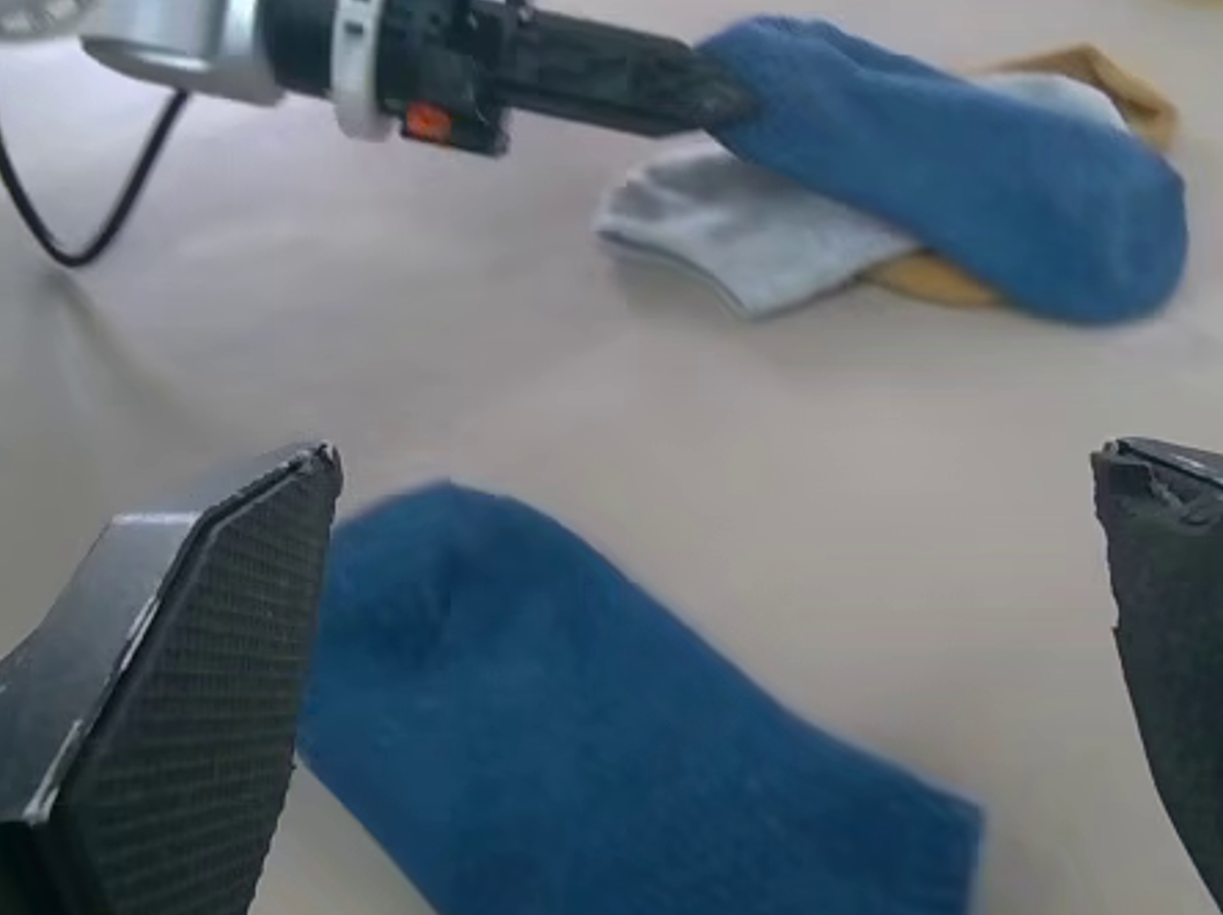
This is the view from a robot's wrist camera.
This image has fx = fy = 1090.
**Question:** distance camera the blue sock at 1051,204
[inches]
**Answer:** About 13.6 inches.

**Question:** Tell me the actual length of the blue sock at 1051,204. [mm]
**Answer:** About 147 millimeters.

